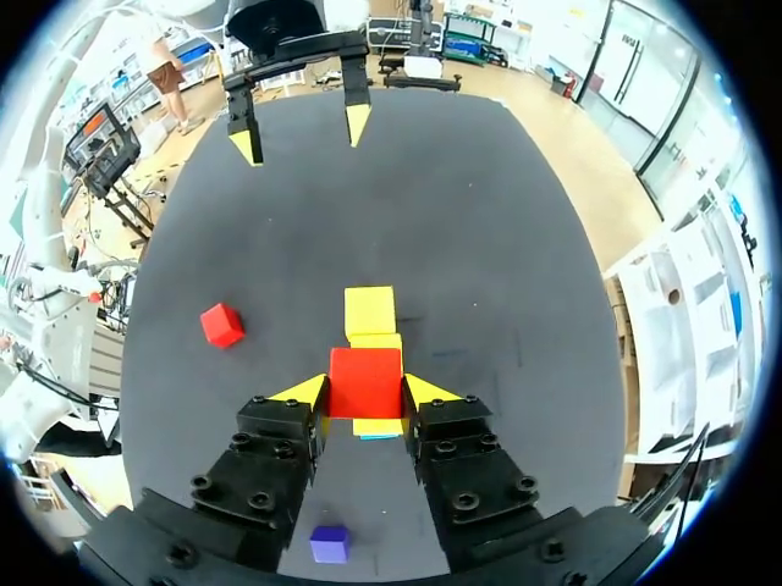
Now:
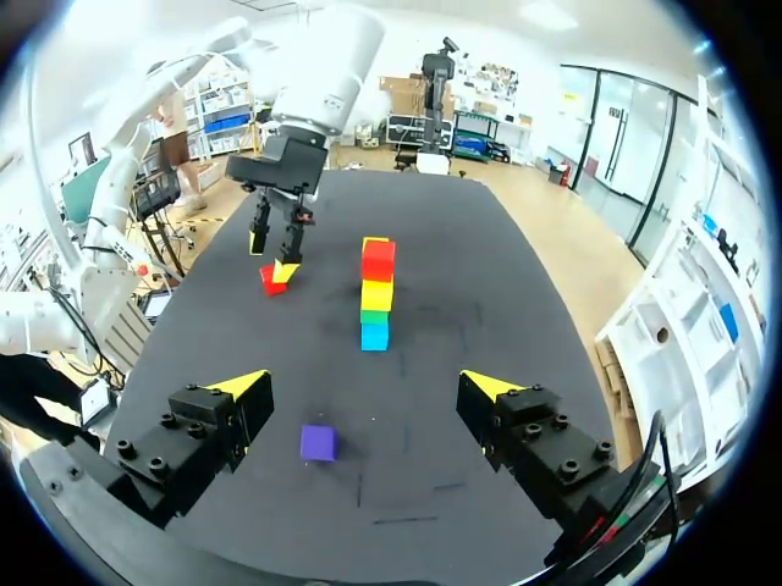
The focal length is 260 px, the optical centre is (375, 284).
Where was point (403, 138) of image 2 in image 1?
[387, 41]
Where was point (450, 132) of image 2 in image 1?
[440, 34]
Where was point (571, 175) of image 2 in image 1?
[575, 88]
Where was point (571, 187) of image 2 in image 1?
[575, 100]
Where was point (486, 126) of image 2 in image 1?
[481, 29]
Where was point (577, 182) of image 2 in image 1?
[582, 96]
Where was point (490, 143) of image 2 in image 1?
[486, 46]
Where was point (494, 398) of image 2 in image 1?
on the gripper
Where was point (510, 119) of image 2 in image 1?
[507, 24]
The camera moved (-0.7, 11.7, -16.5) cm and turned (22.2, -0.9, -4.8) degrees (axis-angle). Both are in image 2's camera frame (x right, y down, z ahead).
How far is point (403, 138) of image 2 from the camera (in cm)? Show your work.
In image 1: (387, 41)
Lens distortion: too large to triangulate
Depth by eye ≈ 324.8 cm
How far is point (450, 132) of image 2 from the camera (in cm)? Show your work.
In image 1: (440, 34)
Lens distortion: too large to triangulate
Depth by eye ≈ 308.9 cm
